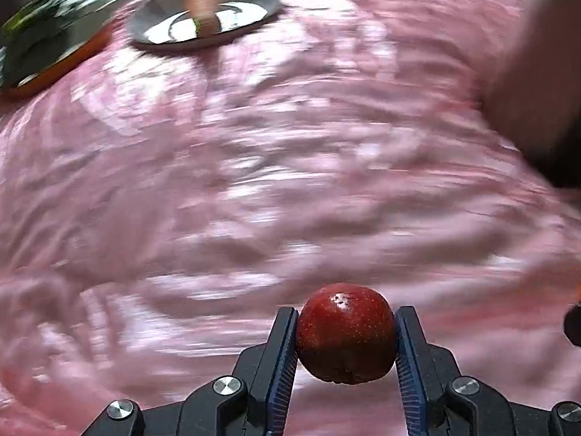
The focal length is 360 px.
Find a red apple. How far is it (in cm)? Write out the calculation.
Position in the image: (346, 333)
Edge pixels: (296, 333), (396, 333)
Apparent span = 396 - 296 = 100 px
Real span ~ 3.0 cm
Distance from the camera = focal length * real span / apparent span = 360 * 3.0 / 100 = 10.8 cm
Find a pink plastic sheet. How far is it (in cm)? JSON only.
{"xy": [128, 224], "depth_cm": 19.1}
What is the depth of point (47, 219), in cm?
18.4
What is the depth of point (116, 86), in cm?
25.6
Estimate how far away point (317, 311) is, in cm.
10.7
